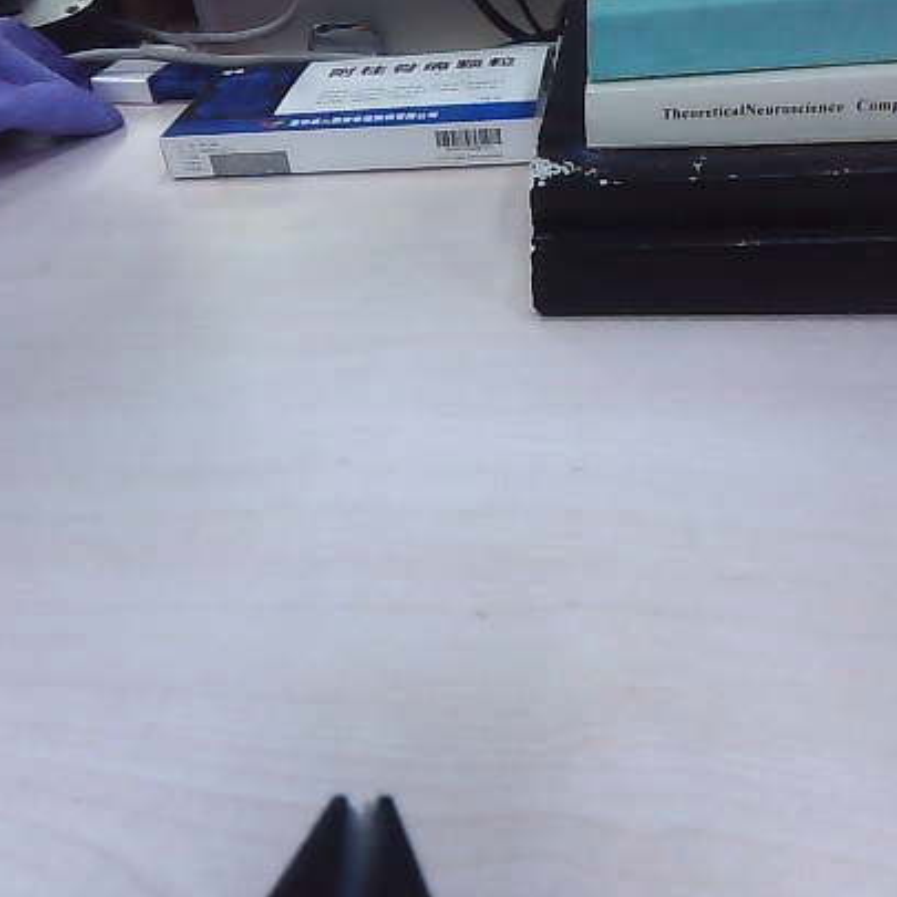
The flat blue-and-white box at column 355, row 111 lies ahead of the gripper tips, along the gripper axis, by 17.0 inches.
The side-to-side move that centers the gripper on the flat blue-and-white box at column 355, row 111 is 1.9 inches left.
